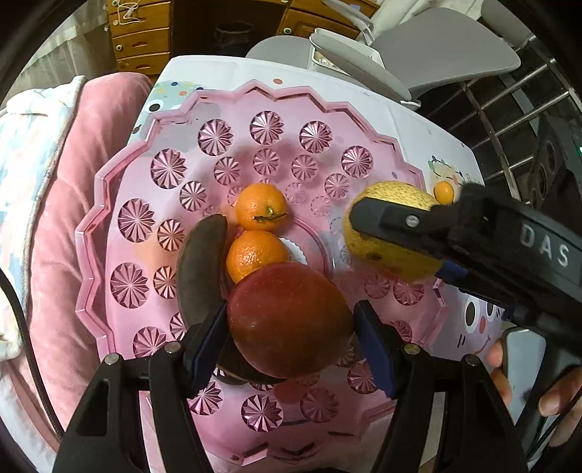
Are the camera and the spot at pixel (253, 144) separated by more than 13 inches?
no

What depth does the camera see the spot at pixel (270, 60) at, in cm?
50.1 centimetres

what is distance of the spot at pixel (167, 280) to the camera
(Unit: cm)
13.9 centimetres

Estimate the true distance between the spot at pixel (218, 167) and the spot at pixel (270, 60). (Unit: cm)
60.2 centimetres

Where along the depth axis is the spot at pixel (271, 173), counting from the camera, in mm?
185 millimetres

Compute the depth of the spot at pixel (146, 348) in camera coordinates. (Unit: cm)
10.7 centimetres

